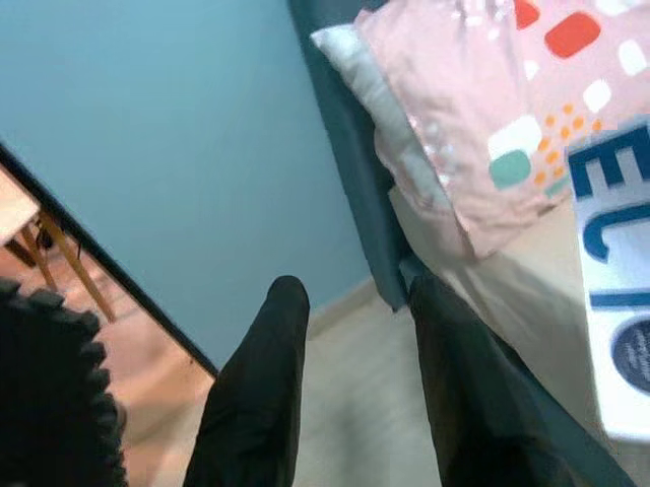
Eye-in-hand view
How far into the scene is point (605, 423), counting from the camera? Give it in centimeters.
Approximately 16.5 centimeters.

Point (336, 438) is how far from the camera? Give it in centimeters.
Approximately 89.8 centimeters.

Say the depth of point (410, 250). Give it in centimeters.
Approximately 90.8 centimeters.

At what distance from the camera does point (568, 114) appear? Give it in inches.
Approximately 21.1 inches.

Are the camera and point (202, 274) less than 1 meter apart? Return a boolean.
True

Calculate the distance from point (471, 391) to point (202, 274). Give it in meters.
Approximately 0.824 meters.

